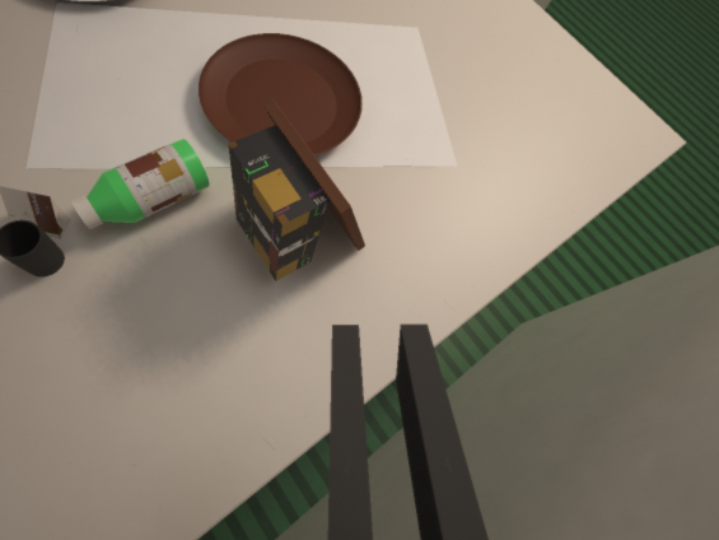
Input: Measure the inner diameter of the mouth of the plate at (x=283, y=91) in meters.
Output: 0.194 metres.
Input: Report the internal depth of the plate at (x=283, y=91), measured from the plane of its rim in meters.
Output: 0.014 metres.
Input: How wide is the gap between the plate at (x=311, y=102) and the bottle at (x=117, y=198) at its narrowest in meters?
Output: 0.044 metres.
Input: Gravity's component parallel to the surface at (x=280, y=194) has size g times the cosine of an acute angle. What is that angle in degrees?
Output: 90°.
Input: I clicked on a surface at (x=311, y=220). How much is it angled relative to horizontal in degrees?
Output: 90°.
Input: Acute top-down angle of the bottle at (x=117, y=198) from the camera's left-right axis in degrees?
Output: 38°.
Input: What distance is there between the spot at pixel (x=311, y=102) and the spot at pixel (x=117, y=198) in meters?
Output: 0.262 metres.
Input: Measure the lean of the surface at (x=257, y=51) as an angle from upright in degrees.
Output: 68°.
